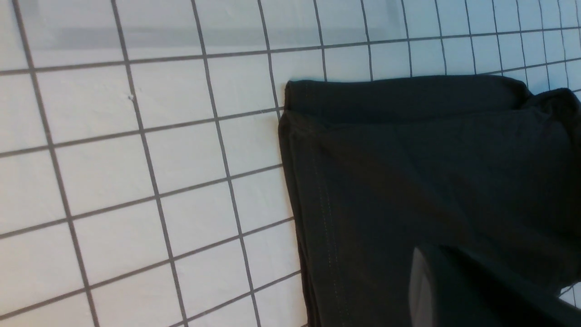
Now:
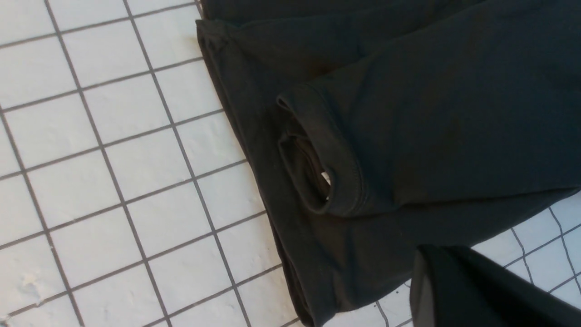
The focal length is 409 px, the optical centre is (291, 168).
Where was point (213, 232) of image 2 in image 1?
out of view
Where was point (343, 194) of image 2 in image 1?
out of view
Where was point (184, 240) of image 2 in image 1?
out of view
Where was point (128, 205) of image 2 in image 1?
out of view
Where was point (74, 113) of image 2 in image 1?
out of view
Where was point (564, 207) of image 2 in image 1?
out of view
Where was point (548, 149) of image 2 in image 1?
out of view
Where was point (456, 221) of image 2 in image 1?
out of view
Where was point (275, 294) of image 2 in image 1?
out of view
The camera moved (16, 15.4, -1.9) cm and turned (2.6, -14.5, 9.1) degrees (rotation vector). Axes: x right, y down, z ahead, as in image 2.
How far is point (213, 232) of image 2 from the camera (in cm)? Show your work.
Same point in image 1: out of view, so can't triangulate
Depth by eye ≈ 28.5 cm
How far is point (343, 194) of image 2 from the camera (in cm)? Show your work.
Same point in image 1: out of view, so can't triangulate
Depth by eye ≈ 25.4 cm
